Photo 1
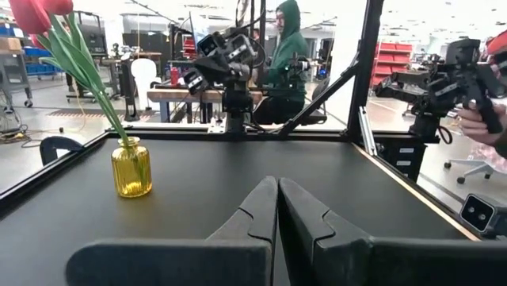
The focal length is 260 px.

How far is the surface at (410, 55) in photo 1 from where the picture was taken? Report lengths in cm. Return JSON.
{"value_cm": 443.1}
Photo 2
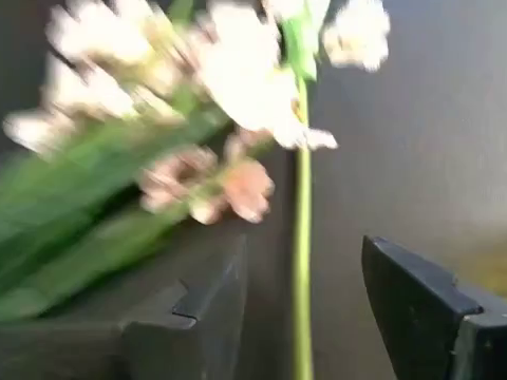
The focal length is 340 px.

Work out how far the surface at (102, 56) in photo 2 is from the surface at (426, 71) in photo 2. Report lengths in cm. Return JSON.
{"value_cm": 15.6}
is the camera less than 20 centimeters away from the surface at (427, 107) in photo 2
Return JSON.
{"value": true}
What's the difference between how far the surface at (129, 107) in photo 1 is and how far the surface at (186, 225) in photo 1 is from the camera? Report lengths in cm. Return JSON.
{"value_cm": 414.5}
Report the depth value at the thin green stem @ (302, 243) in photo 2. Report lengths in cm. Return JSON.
{"value_cm": 12.7}
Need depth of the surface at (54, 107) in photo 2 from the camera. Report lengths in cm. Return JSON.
{"value_cm": 11.9}
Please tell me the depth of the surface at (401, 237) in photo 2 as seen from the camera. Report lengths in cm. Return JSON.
{"value_cm": 13.3}
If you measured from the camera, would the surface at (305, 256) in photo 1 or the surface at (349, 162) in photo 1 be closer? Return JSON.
{"value": "surface at (305, 256) in photo 1"}
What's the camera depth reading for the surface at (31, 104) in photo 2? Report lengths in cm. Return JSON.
{"value_cm": 15.0}
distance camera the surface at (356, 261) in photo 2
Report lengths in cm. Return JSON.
{"value_cm": 12.8}
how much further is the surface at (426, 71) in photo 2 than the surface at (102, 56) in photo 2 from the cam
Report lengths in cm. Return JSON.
{"value_cm": 4.2}
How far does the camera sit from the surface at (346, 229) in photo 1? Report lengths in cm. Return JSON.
{"value_cm": 6.3}
